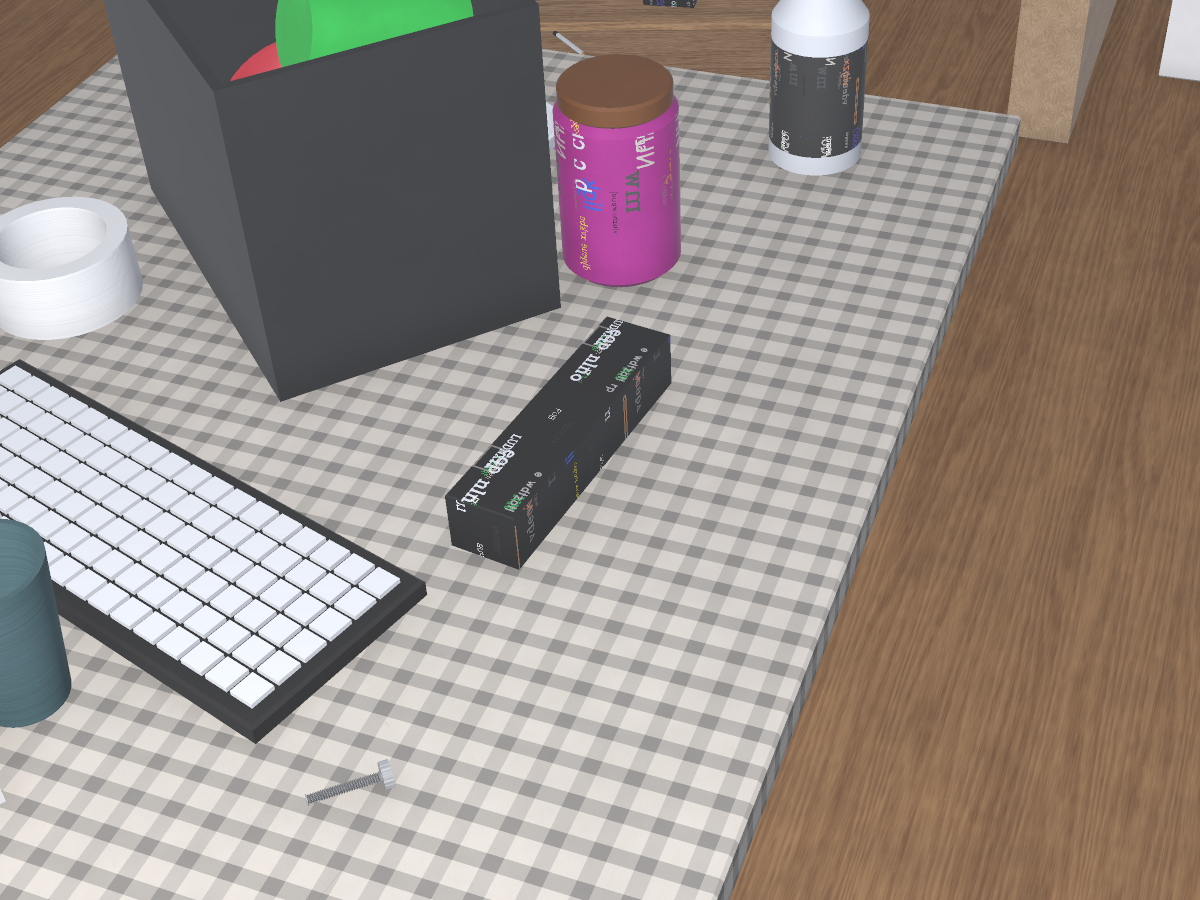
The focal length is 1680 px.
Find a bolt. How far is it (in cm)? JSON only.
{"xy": [361, 782], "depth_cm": 82.2}
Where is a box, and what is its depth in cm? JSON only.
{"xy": [558, 443], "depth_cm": 96.3}
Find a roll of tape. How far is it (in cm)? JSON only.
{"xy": [70, 286], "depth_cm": 111.0}
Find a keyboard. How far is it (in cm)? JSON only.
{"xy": [187, 559], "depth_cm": 93.7}
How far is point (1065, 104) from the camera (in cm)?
276.9
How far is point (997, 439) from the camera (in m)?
2.246
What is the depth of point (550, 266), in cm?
110.9
